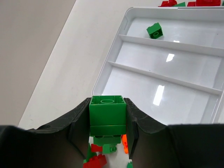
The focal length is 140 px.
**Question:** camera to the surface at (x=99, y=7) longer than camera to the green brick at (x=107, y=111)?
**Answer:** Yep

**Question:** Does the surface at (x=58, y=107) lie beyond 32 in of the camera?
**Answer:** Nope

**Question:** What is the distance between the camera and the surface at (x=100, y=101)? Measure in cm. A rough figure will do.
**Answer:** About 14 cm

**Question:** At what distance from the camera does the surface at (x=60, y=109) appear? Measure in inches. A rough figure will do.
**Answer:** About 18 in

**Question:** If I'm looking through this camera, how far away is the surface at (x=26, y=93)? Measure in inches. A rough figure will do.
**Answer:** About 21 in

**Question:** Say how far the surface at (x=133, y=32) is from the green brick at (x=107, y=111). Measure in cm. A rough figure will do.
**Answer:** About 34 cm

